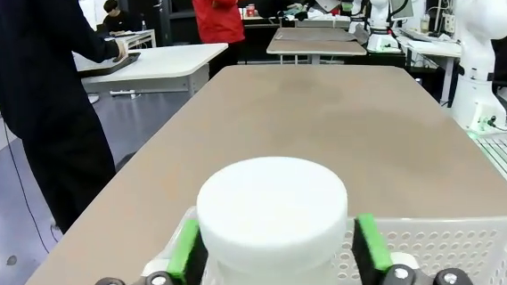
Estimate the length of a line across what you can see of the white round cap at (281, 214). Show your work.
Real size ≈ 4.9 cm
Opposite edges: (198, 214), (347, 214)
Size in the image = 347 - 198 = 149 px
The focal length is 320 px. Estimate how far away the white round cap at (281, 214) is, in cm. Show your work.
Distance from the camera = focal length * real size / size in the image = 320 * 4.9 / 149 = 10.5 cm
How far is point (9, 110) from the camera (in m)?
0.815
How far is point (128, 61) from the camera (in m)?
1.207
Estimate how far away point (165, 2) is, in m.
4.652
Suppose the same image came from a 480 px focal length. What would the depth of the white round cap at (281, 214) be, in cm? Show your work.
Distance from the camera = focal length * real size / size in the image = 480 * 4.9 / 149 = 15.8 cm
